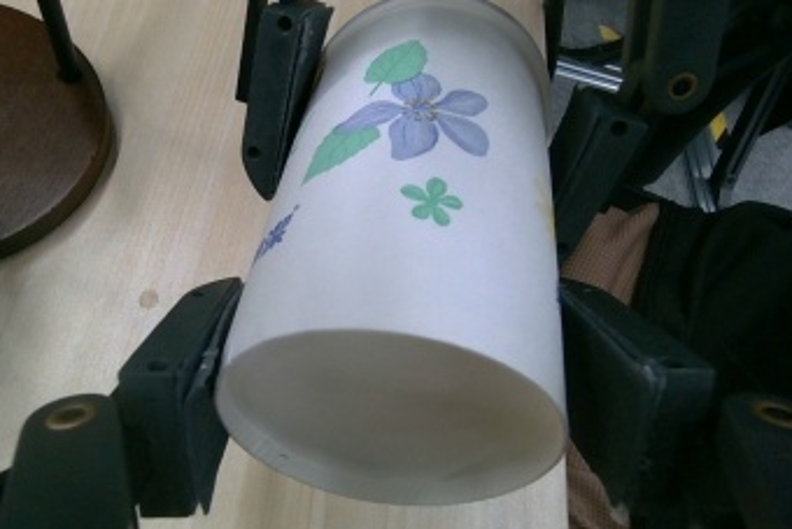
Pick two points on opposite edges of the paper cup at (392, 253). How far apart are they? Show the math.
Physical size ≈ 4.2 cm
Edges: (257, 260), (553, 246)
Size in pixels = √((553 − 257)² + (260 − 246)²) = 296 px
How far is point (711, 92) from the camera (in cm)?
36.9
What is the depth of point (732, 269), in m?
0.273
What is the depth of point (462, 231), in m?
0.062
